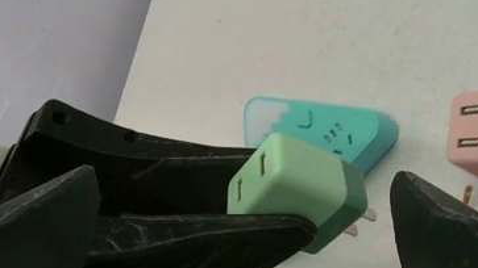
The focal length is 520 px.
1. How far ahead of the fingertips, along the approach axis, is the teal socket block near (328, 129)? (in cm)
approx. 16.8 centimeters
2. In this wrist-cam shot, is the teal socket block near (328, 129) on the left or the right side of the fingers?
right
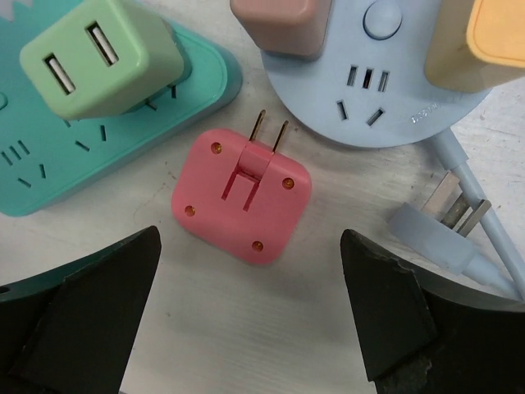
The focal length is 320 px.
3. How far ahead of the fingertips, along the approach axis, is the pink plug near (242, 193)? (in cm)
approx. 2.3 centimeters
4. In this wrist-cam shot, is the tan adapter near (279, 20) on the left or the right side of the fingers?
right
